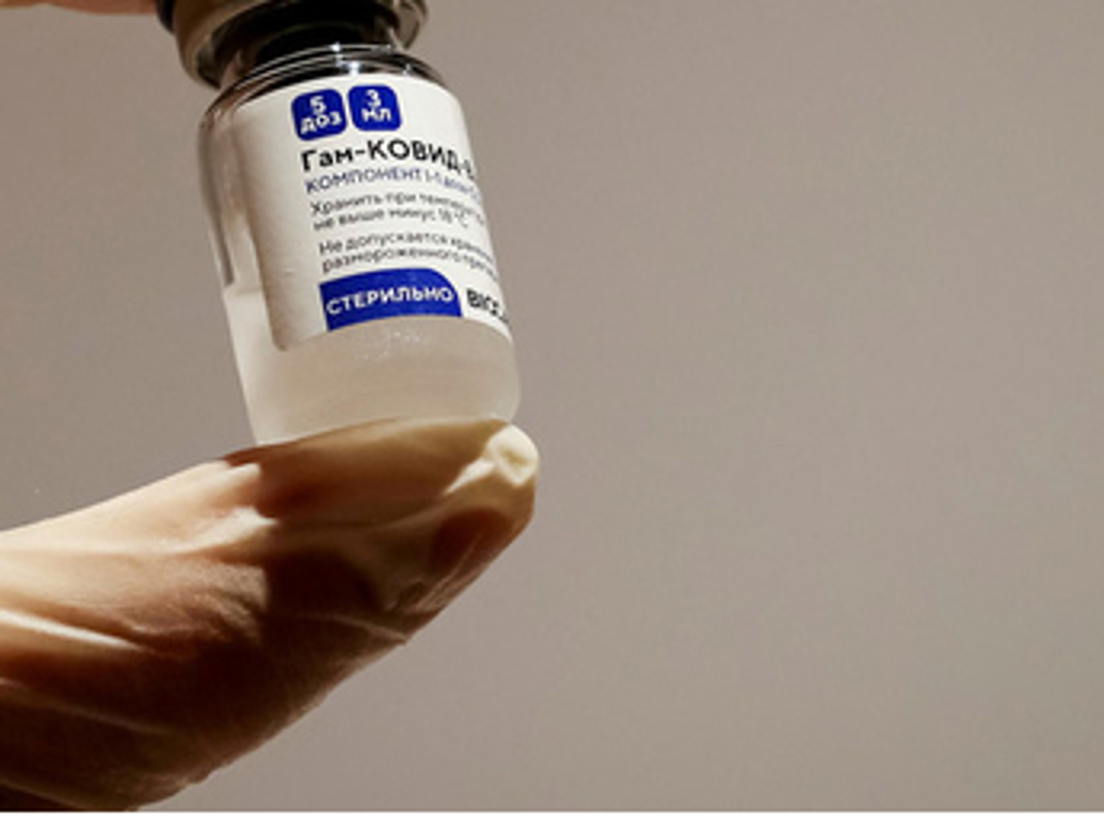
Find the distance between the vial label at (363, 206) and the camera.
15.4 cm.
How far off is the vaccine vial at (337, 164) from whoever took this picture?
15.5 cm.
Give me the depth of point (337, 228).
15.4 cm.
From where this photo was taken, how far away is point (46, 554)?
16.4 cm.
